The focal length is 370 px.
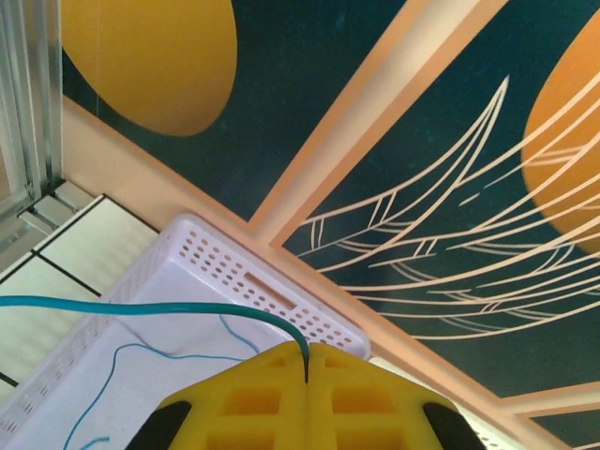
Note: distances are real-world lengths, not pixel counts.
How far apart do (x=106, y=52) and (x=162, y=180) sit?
5.02 inches

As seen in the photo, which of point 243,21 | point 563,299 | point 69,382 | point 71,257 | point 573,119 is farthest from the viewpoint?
point 71,257

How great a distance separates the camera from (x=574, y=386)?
360mm

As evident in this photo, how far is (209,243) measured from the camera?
395 millimetres

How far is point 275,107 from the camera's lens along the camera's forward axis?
0.278 meters

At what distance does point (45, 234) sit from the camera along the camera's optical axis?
397 millimetres

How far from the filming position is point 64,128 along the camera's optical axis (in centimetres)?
38.7

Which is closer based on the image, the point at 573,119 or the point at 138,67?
the point at 573,119

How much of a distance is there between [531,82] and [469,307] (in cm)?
20.7

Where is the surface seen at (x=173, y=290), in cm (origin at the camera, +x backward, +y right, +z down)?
(-41.9, -14.1, 7.1)

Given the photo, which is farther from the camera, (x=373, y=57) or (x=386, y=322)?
(x=386, y=322)

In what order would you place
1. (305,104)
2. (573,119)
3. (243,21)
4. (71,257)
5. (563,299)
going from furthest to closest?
(71,257), (563,299), (305,104), (243,21), (573,119)

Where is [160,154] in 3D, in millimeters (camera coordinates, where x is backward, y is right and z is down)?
(-359, -133, -71)

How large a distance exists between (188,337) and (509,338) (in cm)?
32.4

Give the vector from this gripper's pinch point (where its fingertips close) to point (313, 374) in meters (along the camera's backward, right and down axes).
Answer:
(0.019, 0.002, -0.004)

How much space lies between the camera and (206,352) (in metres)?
0.401

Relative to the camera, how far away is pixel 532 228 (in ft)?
0.870

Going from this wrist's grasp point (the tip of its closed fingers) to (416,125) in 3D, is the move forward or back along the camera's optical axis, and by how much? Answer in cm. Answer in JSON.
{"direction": "forward", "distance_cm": 15.2}

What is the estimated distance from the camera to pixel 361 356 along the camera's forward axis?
0.405 metres

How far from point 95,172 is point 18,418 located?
24.9 centimetres

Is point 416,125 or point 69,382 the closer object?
point 416,125

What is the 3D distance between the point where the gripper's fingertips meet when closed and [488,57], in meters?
0.200

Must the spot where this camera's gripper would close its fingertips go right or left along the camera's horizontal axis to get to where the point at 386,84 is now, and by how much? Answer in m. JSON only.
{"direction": "right", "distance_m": 0.055}

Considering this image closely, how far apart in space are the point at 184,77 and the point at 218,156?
0.071 m

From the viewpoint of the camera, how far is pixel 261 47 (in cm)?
25.0

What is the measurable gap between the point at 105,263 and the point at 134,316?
0.068 meters

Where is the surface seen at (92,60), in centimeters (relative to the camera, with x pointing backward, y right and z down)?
(-31.2, -17.5, -14.2)
